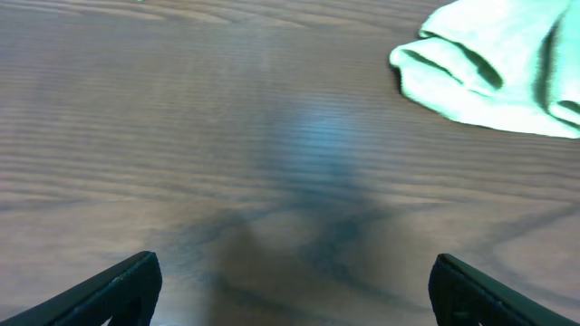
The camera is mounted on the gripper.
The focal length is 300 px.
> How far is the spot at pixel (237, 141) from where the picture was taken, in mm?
221 mm
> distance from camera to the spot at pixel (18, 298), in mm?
164 mm
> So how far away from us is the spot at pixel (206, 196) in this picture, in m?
0.200 m
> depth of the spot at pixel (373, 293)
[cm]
18.1 cm
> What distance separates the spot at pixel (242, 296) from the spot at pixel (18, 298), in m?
0.125 m
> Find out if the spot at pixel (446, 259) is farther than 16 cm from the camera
no
